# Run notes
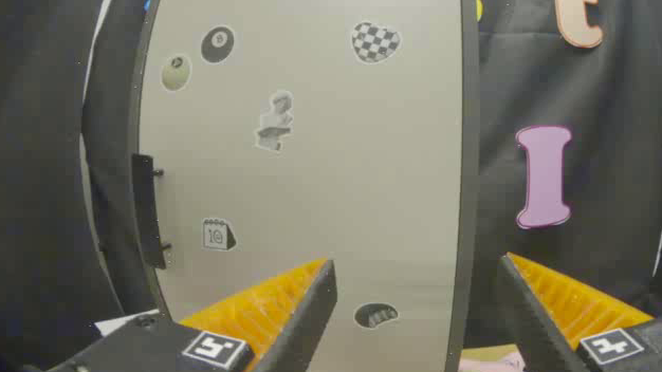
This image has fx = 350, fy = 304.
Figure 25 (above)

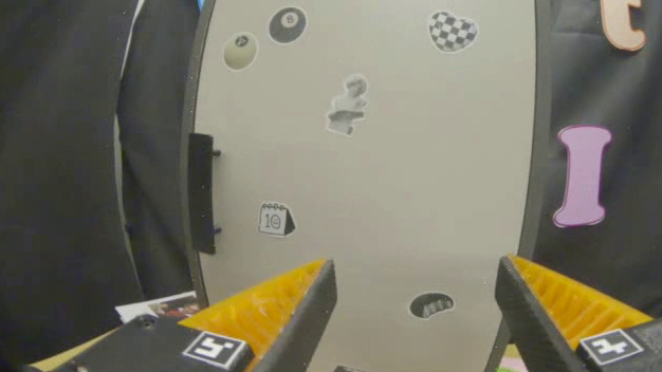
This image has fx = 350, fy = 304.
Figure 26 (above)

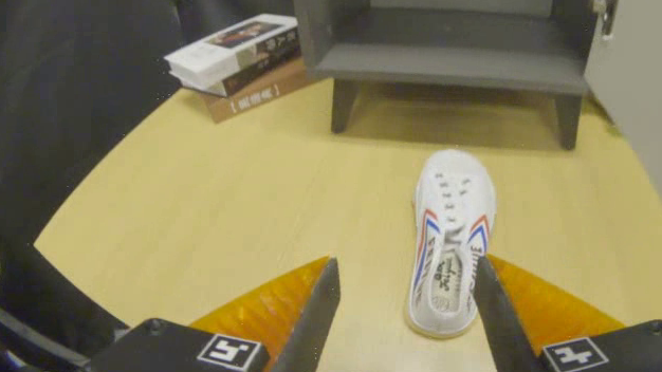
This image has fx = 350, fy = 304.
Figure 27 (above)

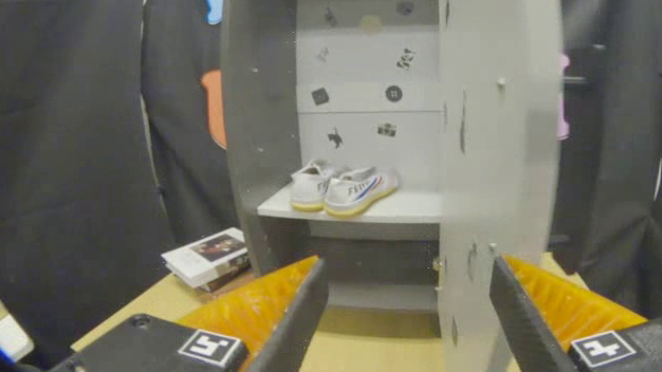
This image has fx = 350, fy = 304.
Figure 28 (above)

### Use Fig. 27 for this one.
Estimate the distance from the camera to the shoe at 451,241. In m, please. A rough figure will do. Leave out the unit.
0.29

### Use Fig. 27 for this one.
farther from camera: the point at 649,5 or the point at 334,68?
point at 334,68

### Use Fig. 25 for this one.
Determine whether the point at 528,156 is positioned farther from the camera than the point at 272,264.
yep

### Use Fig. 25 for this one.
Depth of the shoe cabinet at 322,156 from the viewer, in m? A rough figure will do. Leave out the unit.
0.38

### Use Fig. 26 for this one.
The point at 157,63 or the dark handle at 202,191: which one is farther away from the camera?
point at 157,63

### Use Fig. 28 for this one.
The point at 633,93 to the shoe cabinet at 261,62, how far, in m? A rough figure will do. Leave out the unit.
1.05

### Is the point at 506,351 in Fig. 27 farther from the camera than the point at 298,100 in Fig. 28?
nope

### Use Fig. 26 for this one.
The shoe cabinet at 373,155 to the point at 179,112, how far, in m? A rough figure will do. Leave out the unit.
0.90

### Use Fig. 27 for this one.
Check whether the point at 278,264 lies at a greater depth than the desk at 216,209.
nope

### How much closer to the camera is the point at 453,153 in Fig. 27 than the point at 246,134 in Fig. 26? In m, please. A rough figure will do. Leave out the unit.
0.06

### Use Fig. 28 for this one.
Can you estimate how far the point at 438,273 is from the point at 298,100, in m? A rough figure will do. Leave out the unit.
0.54

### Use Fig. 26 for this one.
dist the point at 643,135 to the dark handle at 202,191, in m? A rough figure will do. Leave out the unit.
1.10

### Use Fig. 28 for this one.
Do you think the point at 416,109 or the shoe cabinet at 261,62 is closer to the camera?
shoe cabinet at 261,62

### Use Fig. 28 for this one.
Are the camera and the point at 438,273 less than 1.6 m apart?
yep

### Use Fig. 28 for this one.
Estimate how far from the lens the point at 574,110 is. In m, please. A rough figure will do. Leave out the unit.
0.80

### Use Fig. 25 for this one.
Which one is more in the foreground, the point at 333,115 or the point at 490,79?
point at 333,115

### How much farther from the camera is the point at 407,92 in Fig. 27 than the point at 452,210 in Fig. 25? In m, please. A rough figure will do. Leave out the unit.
0.18

